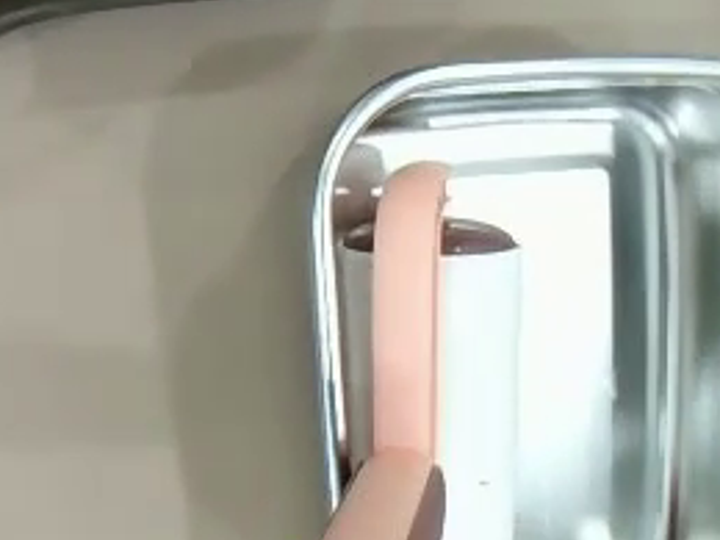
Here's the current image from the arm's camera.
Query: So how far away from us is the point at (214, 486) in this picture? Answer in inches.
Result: I'd say 10.1 inches.
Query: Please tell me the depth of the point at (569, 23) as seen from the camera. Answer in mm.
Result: Approximately 268 millimeters.
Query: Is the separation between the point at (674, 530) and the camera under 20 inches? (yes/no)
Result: yes
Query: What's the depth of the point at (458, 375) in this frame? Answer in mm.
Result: The point at (458, 375) sits about 220 millimeters away.
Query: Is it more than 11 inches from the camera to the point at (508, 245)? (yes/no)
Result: no
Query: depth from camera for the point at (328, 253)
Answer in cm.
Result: Somewhere near 19.9 centimeters.
